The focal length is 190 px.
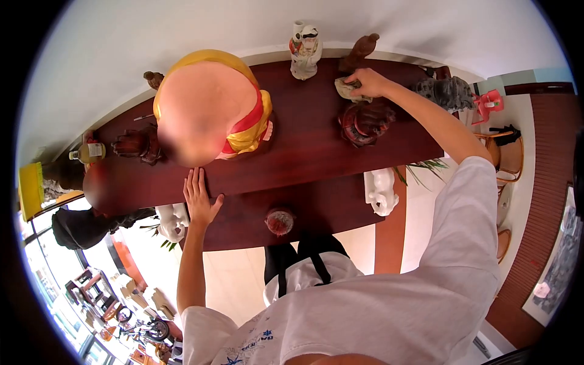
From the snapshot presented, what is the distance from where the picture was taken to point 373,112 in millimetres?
379

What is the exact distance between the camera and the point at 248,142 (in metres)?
0.259

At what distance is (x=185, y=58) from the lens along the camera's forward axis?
0.169 meters

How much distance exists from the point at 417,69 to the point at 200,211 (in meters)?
0.940

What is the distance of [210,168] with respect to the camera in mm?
525

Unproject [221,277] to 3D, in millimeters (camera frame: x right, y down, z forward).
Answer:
(-845, 1071, 1607)

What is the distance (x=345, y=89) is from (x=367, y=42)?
0.573ft

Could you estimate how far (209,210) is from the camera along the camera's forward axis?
1.678ft

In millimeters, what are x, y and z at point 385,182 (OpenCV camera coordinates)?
(328, 30, 694)

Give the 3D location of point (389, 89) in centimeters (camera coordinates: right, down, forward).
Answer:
(19.5, -19.2, 36.0)

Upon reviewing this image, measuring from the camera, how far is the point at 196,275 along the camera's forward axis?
36.5 cm

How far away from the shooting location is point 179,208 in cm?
76.6

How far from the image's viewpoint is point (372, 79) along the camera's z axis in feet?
1.264

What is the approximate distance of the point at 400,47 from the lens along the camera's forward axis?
45.5 cm

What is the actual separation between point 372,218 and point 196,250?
780 millimetres
